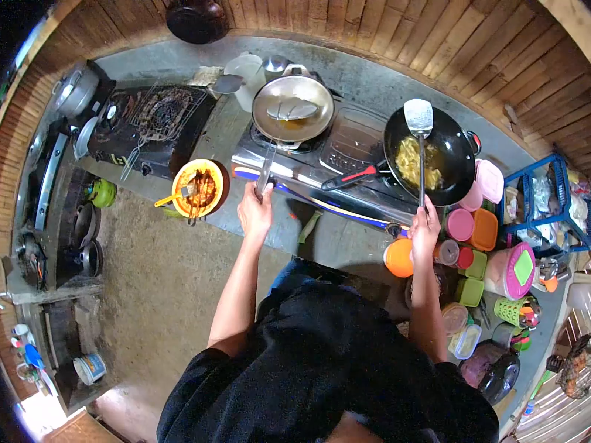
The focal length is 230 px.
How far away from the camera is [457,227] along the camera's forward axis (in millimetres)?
629

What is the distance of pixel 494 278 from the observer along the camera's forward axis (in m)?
0.589

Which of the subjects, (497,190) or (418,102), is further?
(497,190)

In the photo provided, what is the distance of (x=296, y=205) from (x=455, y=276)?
25.50 inches

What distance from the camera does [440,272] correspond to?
0.702m

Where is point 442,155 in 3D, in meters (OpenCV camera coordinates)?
(0.462, -0.217, 0.591)

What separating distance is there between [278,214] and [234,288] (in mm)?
401

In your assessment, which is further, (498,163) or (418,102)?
(498,163)

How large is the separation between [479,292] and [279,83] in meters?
1.026

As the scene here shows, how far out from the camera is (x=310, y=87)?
0.604 metres

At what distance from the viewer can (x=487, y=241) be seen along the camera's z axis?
0.622 m

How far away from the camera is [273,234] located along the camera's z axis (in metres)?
0.759

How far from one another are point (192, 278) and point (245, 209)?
121.9 centimetres

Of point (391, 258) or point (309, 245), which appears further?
point (309, 245)

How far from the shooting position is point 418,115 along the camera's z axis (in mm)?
465

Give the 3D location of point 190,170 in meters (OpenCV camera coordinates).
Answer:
(-0.401, -0.195, 0.777)

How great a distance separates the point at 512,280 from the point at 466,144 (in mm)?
512

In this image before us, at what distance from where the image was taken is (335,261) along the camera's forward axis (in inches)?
29.92

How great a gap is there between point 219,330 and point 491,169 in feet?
3.442

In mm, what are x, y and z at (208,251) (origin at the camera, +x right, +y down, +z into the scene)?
(-588, 193, 1439)

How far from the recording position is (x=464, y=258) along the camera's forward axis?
24.62 inches
